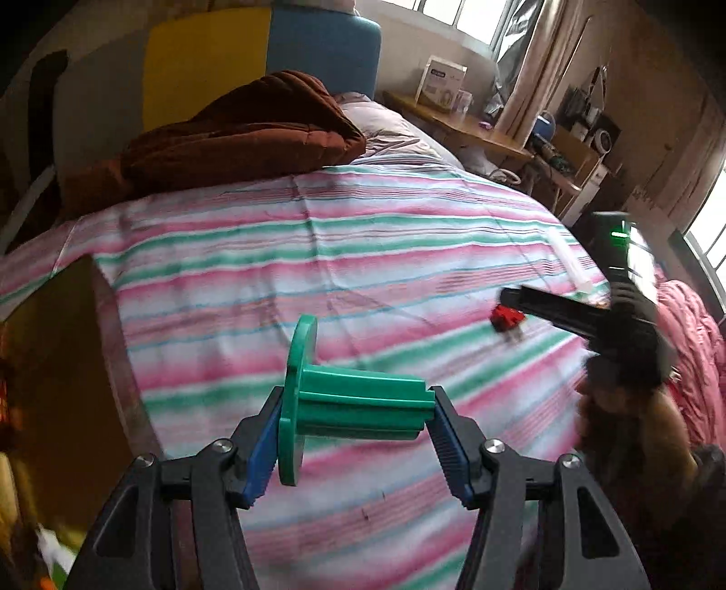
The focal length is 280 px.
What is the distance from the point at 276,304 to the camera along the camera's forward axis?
23.9 cm

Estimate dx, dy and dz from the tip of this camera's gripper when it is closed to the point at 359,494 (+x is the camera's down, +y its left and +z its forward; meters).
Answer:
(0.087, -0.002, 0.033)

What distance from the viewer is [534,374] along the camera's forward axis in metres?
0.258

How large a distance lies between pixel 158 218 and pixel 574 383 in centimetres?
55.4

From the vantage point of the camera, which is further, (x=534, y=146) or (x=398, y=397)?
(x=534, y=146)

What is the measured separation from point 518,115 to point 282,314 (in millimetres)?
1678

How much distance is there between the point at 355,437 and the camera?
10.9 cm

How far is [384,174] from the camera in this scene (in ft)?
1.399

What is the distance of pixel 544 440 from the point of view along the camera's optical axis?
211mm

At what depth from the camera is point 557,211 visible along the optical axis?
157.2 cm

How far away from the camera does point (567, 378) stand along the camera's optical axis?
0.264m

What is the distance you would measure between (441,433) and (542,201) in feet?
7.066

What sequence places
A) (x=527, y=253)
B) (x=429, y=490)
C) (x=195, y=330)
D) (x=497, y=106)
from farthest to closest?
(x=497, y=106)
(x=527, y=253)
(x=195, y=330)
(x=429, y=490)

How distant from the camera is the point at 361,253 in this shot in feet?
0.992

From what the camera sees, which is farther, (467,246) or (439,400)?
(467,246)

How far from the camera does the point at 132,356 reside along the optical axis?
6.85 inches

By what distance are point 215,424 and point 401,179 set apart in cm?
43.8

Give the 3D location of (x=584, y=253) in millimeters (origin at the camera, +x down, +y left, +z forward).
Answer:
(-153, -552, 496)

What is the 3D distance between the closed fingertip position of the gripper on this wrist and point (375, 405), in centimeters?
2.7

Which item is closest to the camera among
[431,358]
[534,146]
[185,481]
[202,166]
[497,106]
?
[185,481]

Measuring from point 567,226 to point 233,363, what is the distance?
8.305 ft

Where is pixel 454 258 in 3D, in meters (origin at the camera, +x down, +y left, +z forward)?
(-0.074, -0.125, 0.336)

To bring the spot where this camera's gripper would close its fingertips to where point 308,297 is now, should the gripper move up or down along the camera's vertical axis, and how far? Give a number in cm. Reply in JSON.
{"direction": "up", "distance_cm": 5.2}

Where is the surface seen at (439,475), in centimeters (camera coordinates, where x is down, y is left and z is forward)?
(12.1, -6.3, 18.1)

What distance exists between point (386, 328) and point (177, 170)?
342mm

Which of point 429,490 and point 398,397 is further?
point 429,490

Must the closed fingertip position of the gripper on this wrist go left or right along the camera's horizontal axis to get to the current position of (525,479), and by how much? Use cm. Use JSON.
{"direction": "right", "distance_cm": 4.4}
